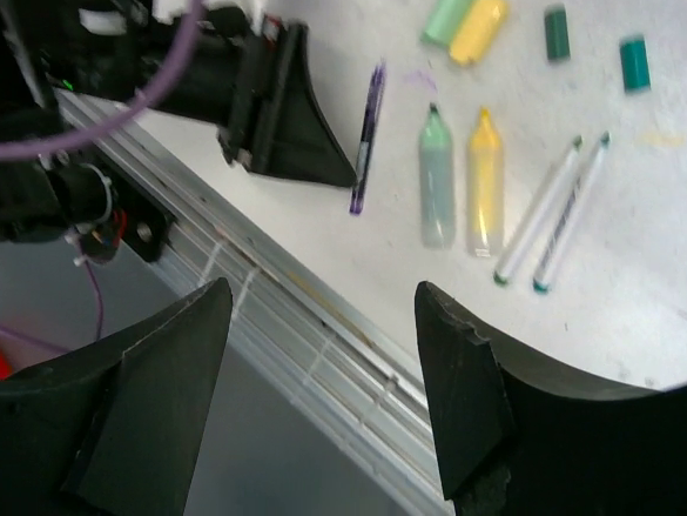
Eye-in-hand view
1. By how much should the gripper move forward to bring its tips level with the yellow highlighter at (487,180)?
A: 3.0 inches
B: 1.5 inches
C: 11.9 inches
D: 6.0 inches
D: 6.0 inches
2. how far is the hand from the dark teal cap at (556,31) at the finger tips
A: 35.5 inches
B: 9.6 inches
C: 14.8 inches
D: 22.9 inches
B: 9.6 inches
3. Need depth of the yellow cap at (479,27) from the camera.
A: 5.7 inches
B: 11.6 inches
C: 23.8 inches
B: 11.6 inches
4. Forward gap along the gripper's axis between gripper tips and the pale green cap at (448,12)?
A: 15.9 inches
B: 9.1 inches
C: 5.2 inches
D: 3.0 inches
B: 9.1 inches
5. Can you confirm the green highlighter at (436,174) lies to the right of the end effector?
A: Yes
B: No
A: Yes
